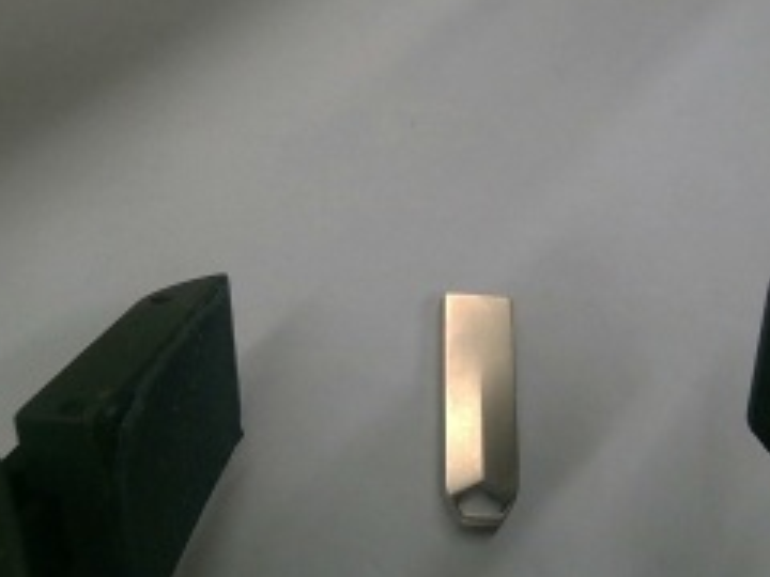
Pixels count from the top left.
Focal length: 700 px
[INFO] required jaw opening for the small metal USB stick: 1.2 cm
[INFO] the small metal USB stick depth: 11.7 cm
